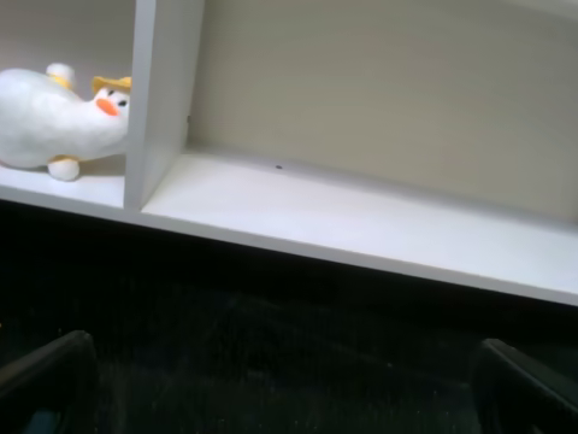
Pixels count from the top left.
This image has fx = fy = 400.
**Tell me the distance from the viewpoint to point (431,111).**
428 mm.

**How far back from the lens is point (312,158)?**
449 mm.

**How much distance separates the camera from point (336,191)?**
397 mm.

